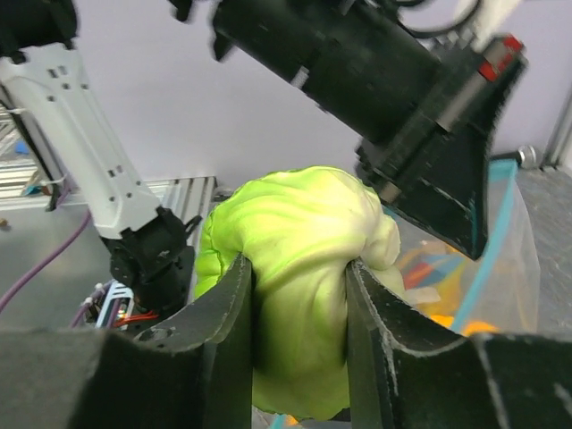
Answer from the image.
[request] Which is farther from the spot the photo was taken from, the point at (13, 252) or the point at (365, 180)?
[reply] The point at (13, 252).
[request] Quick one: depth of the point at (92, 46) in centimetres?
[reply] 62.4 centimetres.
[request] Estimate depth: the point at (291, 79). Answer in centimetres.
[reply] 19.7 centimetres.
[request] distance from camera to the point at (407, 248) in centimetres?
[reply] 58.5 centimetres.
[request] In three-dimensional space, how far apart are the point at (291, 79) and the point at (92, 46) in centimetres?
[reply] 56.2 centimetres.
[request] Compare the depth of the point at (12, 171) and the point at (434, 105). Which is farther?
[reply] The point at (12, 171).
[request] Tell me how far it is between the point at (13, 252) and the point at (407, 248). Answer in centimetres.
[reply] 62.8 centimetres.
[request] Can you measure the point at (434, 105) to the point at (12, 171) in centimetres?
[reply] 91.7 centimetres.
